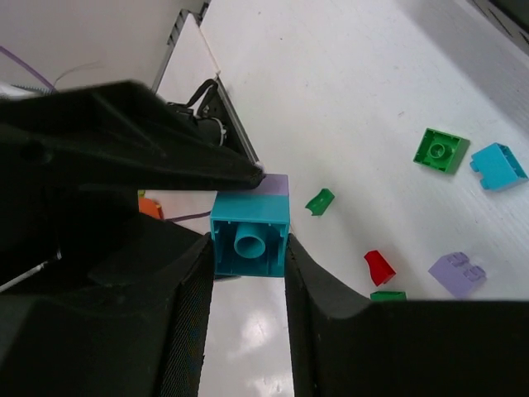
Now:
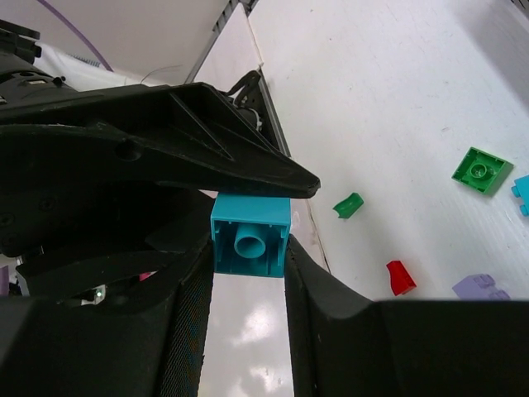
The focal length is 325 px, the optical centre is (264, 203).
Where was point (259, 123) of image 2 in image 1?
[224, 131]
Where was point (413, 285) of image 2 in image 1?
[393, 273]
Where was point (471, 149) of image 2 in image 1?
[427, 130]
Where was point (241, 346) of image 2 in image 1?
[237, 358]
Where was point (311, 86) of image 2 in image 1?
[269, 88]
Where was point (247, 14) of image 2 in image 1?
[199, 24]
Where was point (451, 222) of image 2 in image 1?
[420, 204]
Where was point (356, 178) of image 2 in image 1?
[324, 173]
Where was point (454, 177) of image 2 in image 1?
[415, 160]
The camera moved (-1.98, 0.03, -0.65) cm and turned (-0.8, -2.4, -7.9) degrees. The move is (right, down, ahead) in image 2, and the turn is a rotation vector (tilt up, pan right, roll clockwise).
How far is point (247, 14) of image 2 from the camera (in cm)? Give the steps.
Match in image 1: (199, 24)
Lens distortion: small
Without the rotation = (199, 24) rotated by (0.8, 2.4, 7.9) degrees = (238, 13)
Disparity in x = 238 - 247 = -9 px, too small to triangulate
Depth: about 66.4 cm
